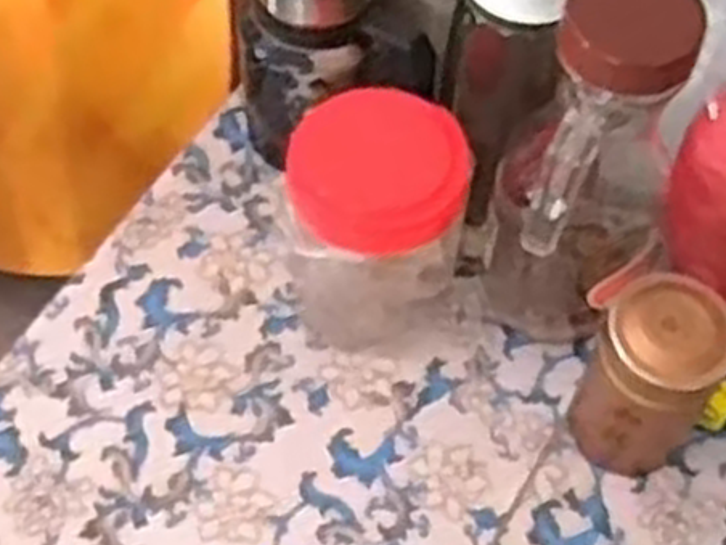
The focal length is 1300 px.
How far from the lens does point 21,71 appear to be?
1001 mm

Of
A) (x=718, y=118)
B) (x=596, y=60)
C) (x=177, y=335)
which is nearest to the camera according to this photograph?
(x=596, y=60)

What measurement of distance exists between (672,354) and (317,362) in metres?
0.216

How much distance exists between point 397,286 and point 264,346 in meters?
0.093

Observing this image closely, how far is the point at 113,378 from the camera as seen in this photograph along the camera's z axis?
75.1cm

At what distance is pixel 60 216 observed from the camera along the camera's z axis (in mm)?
1159

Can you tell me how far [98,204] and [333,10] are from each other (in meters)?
0.443

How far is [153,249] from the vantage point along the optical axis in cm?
79.5

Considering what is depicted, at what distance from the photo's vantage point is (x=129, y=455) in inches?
28.67

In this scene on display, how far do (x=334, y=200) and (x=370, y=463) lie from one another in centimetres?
15.4

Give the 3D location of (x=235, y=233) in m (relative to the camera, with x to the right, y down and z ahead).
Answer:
(-0.079, -0.024, 0.805)

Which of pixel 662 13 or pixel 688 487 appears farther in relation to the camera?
pixel 688 487

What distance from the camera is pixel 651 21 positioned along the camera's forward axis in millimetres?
577

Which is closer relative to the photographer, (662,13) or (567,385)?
(662,13)

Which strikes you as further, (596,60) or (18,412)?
(18,412)

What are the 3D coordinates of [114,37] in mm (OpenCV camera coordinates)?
(-171, -161, 893)

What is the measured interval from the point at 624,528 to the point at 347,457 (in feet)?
0.512

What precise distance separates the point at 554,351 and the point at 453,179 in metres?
0.148

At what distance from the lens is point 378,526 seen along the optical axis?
0.709 meters

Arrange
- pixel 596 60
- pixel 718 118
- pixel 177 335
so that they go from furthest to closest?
pixel 177 335 → pixel 718 118 → pixel 596 60

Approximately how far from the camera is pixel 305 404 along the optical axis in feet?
2.443

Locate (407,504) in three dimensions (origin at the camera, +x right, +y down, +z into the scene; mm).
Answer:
(24, 127, 717)

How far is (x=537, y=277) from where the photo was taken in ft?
2.438
